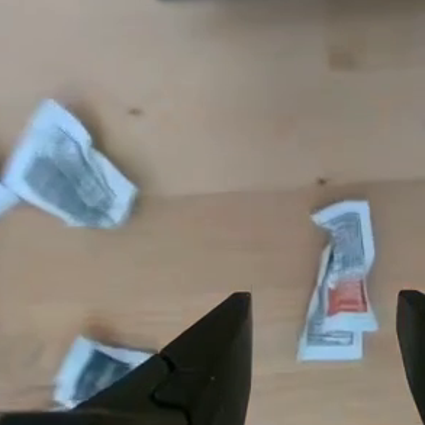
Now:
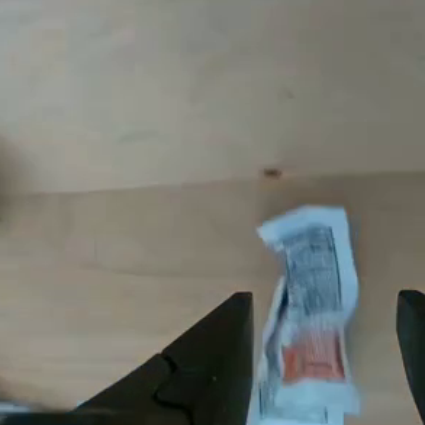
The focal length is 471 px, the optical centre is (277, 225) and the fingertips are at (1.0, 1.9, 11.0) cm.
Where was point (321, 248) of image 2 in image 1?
[352, 226]
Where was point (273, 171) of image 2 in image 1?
[322, 180]
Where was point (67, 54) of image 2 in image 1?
[195, 108]
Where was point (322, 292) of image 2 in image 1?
[352, 253]
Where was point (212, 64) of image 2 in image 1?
[286, 116]
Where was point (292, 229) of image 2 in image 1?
[334, 215]
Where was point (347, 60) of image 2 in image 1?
[368, 115]
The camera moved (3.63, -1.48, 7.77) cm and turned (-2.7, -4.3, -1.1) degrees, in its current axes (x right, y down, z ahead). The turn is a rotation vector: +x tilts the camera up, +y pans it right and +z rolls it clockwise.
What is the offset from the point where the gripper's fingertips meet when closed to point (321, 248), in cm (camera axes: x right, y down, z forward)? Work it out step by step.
In image 1: (352, 226)
Lens distortion: small
Without the rotation = (352, 226) rotated by (2.7, 4.3, 1.1) degrees = (389, 205)
Disparity in x = 389 − 321 = 68 px
Pixels from centre = 389 − 277 = 112 px
Depth = (focal length × move right − pixels from centre × move ahead) ÷ disparity = (471 × 3.63 − 112 × 7.77) ÷ 68 = (1709.73 − 870.24) ÷ 68 = 839.49 ÷ 68 = 12.3 cm
Right of the camera = (x − centre x) × depth ÷ focal length = (321 − 277) × 12.3 ÷ 471 = 1.1 cm
Down from the camera = (y − centre y) × depth ÷ focal length = (248 − 225) × 12.3 ÷ 471 = 0.6 cm
Offset = (right, down, depth) − fingertips = (1.1, 0.6, 12.3) − (1.0, 1.9, 11.0) = (0.1, -1.3, 1.3) cm
Is that point where the fingertips would close? no
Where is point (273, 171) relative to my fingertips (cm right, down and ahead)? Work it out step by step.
In image 1: (322, 180)
Lens distortion: small
Without the rotation = (322, 180) rotated by (2.7, 4.3, 1.1) degrees = (359, 158)
Disparity in x = 359 − 273 = 86 px
Pixels from centre = 359 − 277 = 82 px
Depth = (focal length × move right − pixels from centre × move ahead) ÷ disparity = (471 × 3.63 − 82 × 7.77) ÷ 86 = (1709.73 − 637.14) ÷ 86 = 1072.59 ÷ 86 = 12.5 cm
Right of the camera = (x − centre x) × depth ÷ focal length = (273 − 277) × 12.5 ÷ 471 = -0.1 cm
Down from the camera = (y − centre y) × depth ÷ focal length = (171 − 225) × 12.5 ÷ 471 = -1.4 cm
Offset = (right, down, depth) − fingertips = (-0.1, -1.4, 12.5) − (1.0, 1.9, 11.0) = (-1.1, -3.3, 1.5) cm
Is that point where the fingertips would close? no
